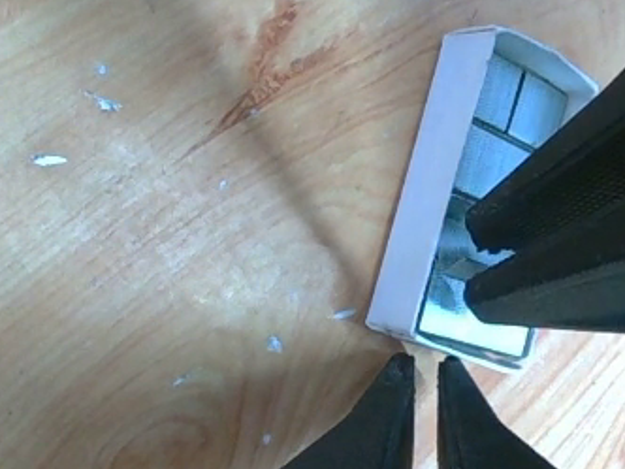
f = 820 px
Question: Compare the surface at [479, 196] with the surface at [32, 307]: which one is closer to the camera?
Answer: The surface at [32, 307]

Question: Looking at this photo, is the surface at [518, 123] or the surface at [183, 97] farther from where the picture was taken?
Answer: The surface at [518, 123]

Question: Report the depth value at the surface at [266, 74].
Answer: ~13.0 cm

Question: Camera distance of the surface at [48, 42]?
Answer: ~11.4 cm

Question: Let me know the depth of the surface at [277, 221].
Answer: ~13.4 cm

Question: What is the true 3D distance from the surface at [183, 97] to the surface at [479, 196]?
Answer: ~5.5 cm

